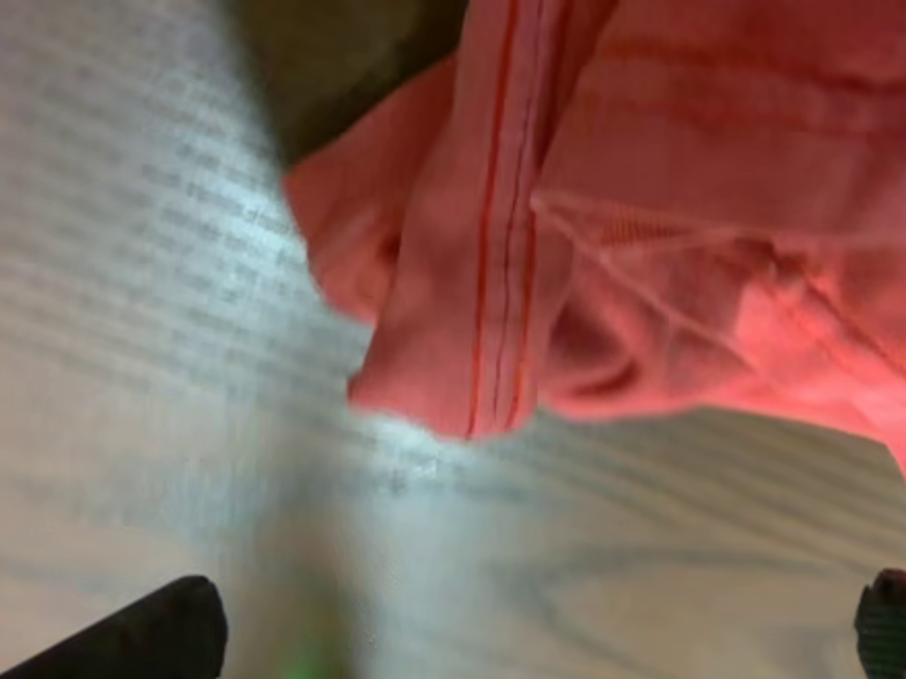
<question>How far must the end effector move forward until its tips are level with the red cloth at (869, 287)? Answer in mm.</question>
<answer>41</answer>
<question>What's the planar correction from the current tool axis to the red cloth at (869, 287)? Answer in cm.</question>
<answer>5.8 right; 3.4 up</answer>
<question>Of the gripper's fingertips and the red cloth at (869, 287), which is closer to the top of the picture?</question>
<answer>the red cloth at (869, 287)</answer>
